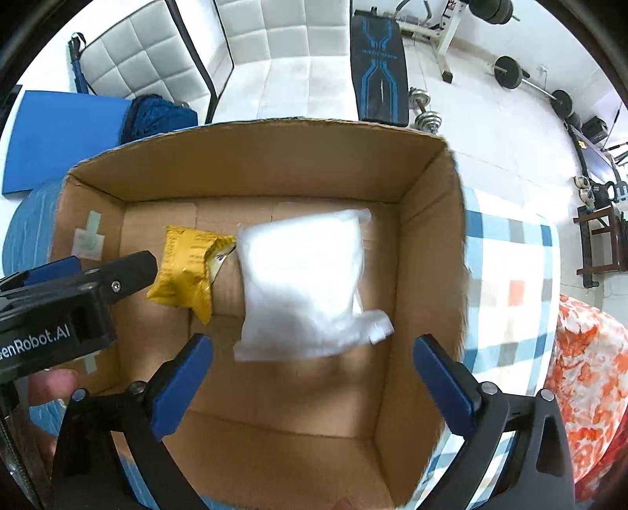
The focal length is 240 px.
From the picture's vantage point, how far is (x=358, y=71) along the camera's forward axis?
2.768 ft

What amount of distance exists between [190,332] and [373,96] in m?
1.112

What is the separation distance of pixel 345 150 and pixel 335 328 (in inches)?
4.65

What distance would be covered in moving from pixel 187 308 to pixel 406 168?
9.13 inches

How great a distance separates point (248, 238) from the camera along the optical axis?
170mm

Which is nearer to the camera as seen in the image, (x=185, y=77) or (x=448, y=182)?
(x=448, y=182)

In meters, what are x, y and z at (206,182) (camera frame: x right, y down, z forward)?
(-0.094, -0.074, 0.192)

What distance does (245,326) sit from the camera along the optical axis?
0.169 meters

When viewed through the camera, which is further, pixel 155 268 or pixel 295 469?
pixel 295 469

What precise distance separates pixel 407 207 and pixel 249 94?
651 millimetres

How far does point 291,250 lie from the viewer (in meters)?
0.164

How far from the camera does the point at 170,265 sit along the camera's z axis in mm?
180

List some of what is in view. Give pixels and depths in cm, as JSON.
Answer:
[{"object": "white padded pouch", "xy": [302, 290], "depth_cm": 16.1}]

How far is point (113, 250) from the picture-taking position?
0.715 feet

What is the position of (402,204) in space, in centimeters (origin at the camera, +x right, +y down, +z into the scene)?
(7.9, -5.4, 19.7)

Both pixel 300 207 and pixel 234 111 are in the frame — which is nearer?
pixel 300 207

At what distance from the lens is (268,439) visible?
19.0 centimetres

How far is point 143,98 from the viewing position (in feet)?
1.587
